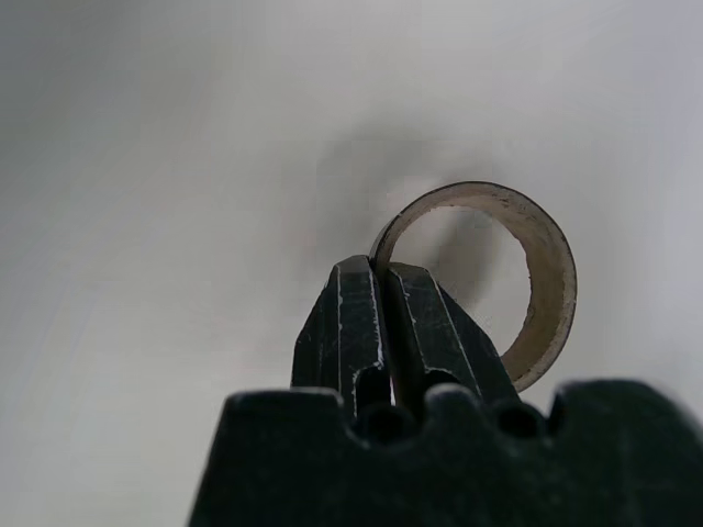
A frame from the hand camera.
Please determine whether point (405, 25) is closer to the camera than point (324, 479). No
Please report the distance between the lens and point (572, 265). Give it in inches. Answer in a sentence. It's 4.4 inches away.
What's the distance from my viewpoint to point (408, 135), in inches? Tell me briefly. Roughly 4.7 inches from the viewpoint.
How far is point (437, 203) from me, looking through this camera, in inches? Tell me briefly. Around 4.5 inches.
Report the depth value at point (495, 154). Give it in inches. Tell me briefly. About 4.7 inches.
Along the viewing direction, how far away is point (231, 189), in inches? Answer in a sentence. Point (231, 189) sits about 4.5 inches away.
